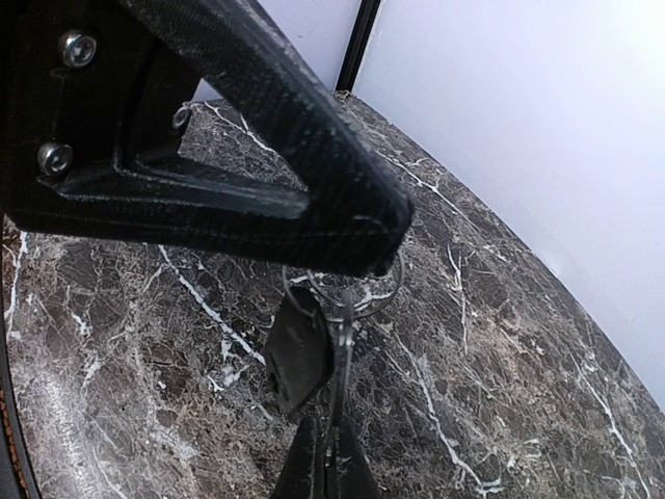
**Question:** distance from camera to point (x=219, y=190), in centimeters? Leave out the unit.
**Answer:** 6.1

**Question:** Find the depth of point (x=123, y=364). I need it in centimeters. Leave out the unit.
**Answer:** 26.3

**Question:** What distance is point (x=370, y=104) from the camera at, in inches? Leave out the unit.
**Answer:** 31.1

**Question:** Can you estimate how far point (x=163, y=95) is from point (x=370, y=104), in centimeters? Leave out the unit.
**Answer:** 80.0

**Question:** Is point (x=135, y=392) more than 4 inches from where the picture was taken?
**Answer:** Yes.

